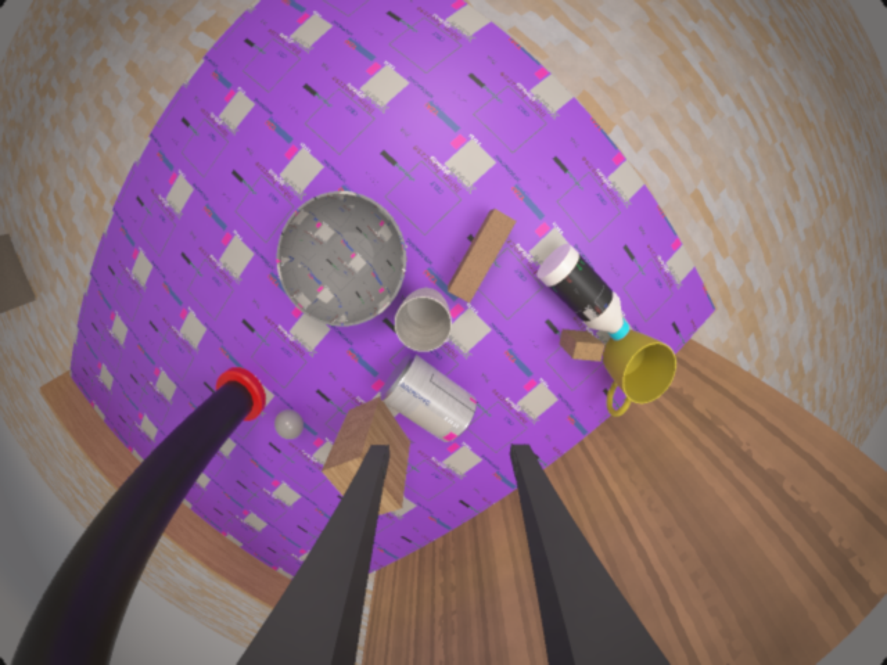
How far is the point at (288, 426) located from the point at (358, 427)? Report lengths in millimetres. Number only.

122

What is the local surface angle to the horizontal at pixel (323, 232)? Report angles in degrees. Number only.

34

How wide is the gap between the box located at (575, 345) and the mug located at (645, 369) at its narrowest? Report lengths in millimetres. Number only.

27

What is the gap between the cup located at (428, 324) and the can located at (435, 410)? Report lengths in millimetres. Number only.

28

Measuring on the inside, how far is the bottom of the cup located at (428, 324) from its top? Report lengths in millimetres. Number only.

78

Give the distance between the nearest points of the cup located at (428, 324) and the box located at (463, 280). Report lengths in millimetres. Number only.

9

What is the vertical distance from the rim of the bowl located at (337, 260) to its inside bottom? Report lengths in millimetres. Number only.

56

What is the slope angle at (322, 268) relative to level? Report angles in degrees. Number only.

31

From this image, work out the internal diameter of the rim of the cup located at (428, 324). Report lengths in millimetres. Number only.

58

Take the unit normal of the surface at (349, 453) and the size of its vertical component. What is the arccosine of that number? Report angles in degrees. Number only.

89

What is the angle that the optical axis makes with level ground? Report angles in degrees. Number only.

72

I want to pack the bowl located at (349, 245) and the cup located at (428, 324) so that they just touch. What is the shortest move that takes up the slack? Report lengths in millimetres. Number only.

11

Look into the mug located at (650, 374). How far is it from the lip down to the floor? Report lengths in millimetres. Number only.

73

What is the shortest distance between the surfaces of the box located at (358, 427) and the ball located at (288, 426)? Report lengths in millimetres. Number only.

73

